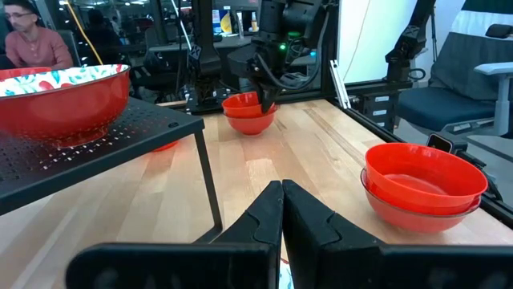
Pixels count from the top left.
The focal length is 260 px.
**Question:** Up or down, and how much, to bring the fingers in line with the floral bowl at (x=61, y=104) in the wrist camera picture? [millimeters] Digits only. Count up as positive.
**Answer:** 20

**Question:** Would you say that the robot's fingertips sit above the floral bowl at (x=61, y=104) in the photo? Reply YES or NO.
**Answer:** NO.

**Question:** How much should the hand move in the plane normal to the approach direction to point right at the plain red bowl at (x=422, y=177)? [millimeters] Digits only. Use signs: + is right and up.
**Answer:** 203, -96

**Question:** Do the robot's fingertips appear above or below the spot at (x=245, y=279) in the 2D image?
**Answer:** Above.

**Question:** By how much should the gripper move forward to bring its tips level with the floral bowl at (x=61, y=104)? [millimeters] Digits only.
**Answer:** 91

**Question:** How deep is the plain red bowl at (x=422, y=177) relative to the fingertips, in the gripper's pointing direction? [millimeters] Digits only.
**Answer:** 206

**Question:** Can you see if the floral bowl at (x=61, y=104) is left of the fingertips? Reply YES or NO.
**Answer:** YES.

